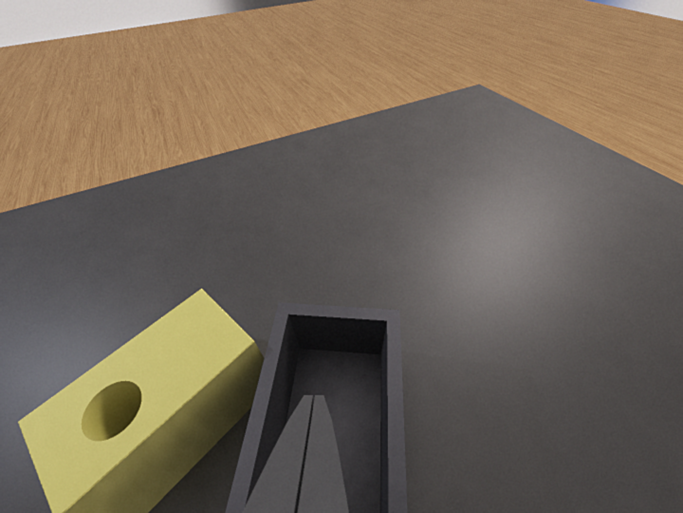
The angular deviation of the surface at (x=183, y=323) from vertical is 90°.
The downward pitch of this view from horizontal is 50°.
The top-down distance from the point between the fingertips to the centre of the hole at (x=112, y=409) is 10.6 centimetres.
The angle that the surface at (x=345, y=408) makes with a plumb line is 90°.
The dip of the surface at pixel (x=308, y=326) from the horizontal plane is 90°.
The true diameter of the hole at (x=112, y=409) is 2.8 centimetres.
